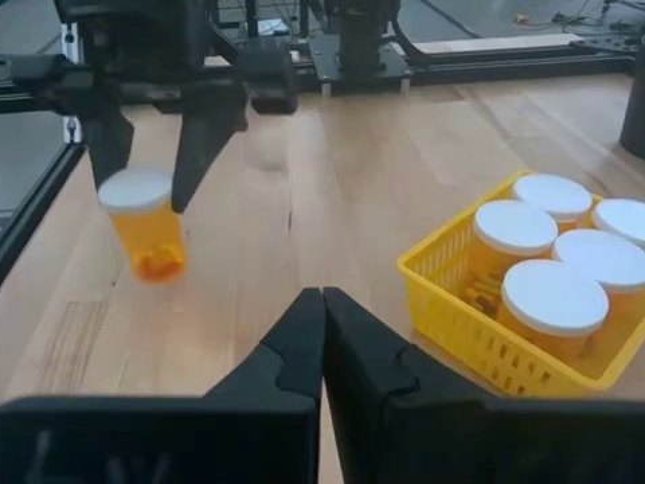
Looking at the spot at pixel (589, 307) and the spot at pixel (186, 38), the one further back is the spot at pixel (186, 38).
Looking at the spot at pixel (157, 101) and the spot at pixel (481, 331), the one further back is the spot at pixel (157, 101).
Looking at the spot at pixel (15, 38) and the spot at pixel (174, 149), the one further back is the spot at pixel (15, 38).
The camera is separated from the spot at pixel (32, 133) by 232.6 centimetres.
